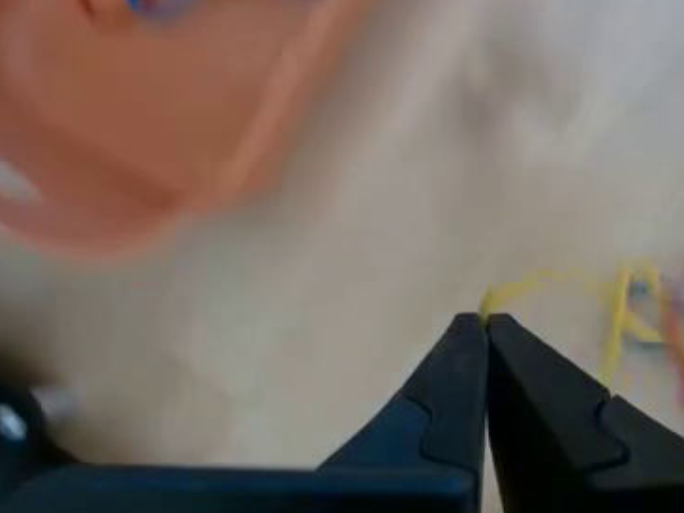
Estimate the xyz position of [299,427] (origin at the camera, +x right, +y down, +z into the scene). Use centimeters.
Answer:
(-1.5, 6.4, 23.4)

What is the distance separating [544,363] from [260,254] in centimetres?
16.2

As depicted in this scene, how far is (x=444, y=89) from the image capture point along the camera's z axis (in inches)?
8.40

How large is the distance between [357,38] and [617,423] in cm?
18.4

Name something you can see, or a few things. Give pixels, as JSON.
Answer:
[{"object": "yellow band", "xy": [619, 324]}]

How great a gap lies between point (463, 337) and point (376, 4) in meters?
0.160

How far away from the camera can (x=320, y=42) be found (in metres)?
0.220

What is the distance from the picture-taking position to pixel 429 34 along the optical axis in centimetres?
21.3

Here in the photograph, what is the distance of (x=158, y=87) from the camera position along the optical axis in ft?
0.765

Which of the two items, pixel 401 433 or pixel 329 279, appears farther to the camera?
pixel 329 279

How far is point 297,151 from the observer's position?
0.743ft

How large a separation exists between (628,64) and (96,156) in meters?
0.195

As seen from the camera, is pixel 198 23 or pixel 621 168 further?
pixel 198 23

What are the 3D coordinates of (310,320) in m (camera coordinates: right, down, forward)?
(-0.011, 0.024, 0.230)

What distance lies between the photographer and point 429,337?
0.728 ft

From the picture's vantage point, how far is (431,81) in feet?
0.703

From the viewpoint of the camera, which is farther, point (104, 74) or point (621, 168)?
point (104, 74)

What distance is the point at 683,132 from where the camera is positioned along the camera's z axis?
0.649 feet
